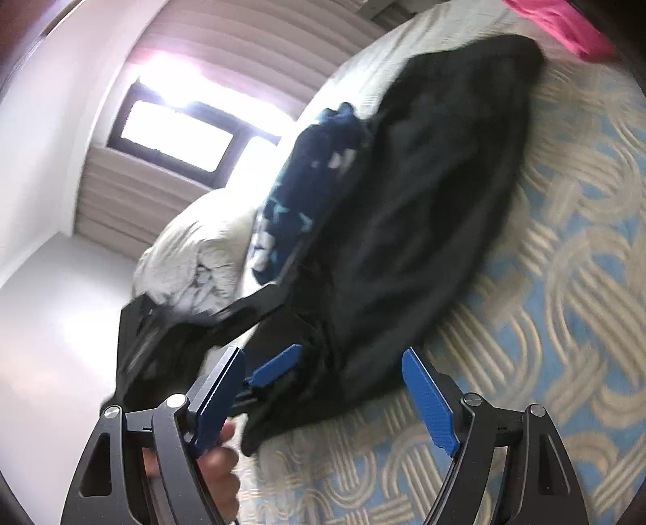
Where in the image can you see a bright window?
(178,133)

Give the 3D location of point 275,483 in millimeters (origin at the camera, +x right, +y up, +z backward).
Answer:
(-59, -238, -220)

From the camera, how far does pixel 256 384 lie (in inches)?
7.34

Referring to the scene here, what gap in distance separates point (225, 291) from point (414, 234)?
0.763m

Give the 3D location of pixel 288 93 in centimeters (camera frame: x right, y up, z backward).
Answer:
(-31.6, 159.4, -163.8)

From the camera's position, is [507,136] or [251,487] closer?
[507,136]

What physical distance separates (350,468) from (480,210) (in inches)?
8.11

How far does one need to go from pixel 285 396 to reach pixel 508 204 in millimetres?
238

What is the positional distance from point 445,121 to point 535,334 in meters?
0.173

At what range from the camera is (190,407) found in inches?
2.61

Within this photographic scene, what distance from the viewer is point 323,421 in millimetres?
202

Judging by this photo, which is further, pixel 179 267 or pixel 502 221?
pixel 179 267

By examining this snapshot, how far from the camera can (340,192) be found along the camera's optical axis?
277 mm

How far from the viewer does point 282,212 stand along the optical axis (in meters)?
0.371

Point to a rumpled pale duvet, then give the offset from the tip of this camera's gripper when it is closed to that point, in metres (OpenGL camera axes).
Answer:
(194, 263), offset (-0.434, 0.102, -0.611)

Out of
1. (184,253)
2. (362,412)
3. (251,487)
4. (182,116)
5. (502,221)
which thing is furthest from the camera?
(182,116)

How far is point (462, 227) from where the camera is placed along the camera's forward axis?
0.138 metres

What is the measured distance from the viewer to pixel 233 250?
2.522 ft

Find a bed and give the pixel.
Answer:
[565, 250]

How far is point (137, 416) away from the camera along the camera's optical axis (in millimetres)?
58
